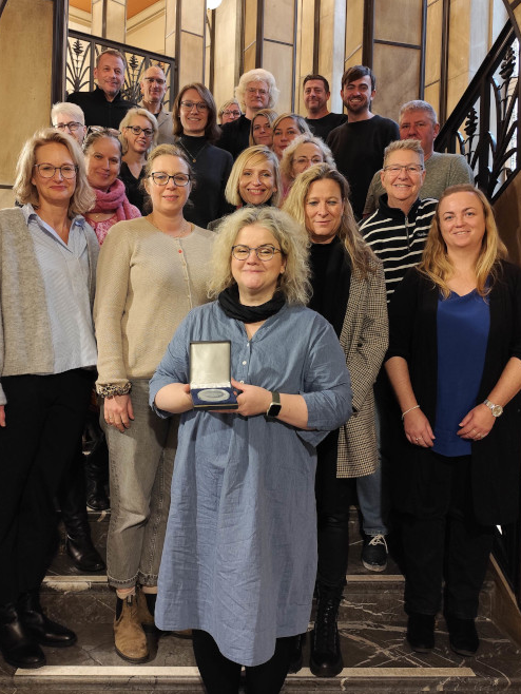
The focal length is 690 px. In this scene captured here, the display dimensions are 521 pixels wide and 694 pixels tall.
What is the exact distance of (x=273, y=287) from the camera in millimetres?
1884

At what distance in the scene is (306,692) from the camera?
90.9 inches

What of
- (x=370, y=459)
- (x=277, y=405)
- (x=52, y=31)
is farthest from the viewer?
(x=52, y=31)

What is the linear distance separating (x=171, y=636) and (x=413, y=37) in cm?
541

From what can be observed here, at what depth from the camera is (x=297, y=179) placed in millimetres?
2273

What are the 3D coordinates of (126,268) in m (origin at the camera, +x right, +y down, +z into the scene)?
(-0.43, -0.25, 2.20)

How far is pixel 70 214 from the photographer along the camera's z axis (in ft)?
7.74

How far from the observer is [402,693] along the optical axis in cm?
233

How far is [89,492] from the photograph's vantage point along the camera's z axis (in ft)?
9.90

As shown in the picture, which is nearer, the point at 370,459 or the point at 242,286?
the point at 242,286

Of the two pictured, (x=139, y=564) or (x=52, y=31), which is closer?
(x=139, y=564)

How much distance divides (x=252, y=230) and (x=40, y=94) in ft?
10.2

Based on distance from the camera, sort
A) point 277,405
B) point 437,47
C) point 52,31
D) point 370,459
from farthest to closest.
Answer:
1. point 437,47
2. point 52,31
3. point 370,459
4. point 277,405

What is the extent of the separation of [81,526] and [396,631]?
1.27m

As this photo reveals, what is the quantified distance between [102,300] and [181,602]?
3.08ft

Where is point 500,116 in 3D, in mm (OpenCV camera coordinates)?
(1122, -1078, 3184)

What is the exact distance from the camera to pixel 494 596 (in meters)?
2.77

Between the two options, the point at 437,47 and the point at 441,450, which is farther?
the point at 437,47

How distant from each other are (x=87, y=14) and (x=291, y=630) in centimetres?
1498

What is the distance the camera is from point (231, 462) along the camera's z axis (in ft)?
5.85

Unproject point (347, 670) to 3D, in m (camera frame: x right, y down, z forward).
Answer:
(0.29, 1.08, 2.37)

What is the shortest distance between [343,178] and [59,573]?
182 centimetres

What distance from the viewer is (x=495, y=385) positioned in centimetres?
236
